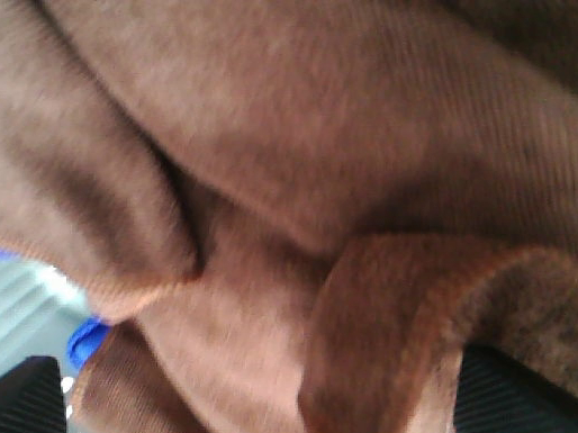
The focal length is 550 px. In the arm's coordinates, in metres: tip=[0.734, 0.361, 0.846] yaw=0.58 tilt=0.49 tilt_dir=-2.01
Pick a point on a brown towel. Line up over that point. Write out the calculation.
Brown towel: pixel (269, 226)
Going straight down, the gripper lands at: (301, 309)
Offset right in the image ≈ -0.011 m
Offset up in the image ≈ 0.019 m
Image right, in the arm's axes = (cos(yaw), sin(yaw)) = (cos(0.58), sin(0.58)) = (0.836, 0.548)
Image up, in the arm's axes = (-sin(yaw), cos(yaw)) = (-0.548, 0.836)
Move = offset right · image right + offset up · image up = -0.011 · (0.836, 0.548) + 0.019 · (-0.548, 0.836) = (-0.020, 0.010) m
New position = tip + move = (0.734, 0.361) + (-0.020, 0.010) = (0.714, 0.371) m
Distance to move = √((-0.020)² + 0.010²) = 0.022 m
Lined up already (within 0.02 m)? 0.022 ≥ 0.02, so no
